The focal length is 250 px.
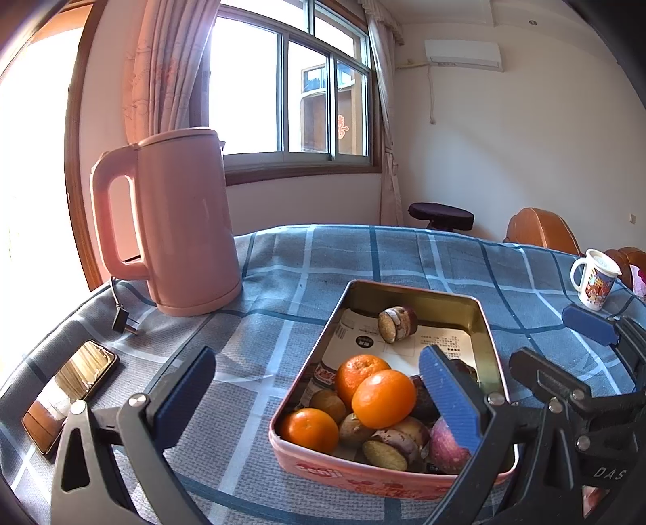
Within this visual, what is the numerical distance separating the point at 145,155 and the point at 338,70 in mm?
2016

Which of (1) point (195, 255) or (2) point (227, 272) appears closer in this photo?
(1) point (195, 255)

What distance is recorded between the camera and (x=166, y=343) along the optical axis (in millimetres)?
230

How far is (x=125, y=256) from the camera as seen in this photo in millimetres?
799

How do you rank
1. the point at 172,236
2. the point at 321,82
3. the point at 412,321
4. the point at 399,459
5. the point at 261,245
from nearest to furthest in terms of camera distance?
1. the point at 399,459
2. the point at 412,321
3. the point at 172,236
4. the point at 261,245
5. the point at 321,82

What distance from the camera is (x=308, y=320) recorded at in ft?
0.908

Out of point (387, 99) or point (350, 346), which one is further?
point (387, 99)

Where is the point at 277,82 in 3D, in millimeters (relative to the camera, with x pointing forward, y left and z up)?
(1130, 229, 1155)

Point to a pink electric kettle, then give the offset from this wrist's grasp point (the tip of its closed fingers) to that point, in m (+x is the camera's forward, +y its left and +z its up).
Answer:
[178,230], offset (0.125, 0.162, 0.088)

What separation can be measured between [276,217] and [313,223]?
0.343 metres

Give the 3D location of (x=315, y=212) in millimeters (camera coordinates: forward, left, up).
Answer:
(1625, 0, 429)

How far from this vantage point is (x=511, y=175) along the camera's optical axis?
1.654 m

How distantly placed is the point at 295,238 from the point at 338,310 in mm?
204

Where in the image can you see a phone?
(69, 394)

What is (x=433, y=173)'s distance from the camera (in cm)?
216.2

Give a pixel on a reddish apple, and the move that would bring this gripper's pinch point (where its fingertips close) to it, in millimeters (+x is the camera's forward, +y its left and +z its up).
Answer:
[444, 442], offset (-27, -74, -61)

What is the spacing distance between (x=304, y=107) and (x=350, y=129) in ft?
2.079

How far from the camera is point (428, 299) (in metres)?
0.251

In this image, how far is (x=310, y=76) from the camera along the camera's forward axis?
1.322m

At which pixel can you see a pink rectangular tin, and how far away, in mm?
(479, 330), 206 mm

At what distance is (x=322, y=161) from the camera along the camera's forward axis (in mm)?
1613

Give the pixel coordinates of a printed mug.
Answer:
[596, 279]
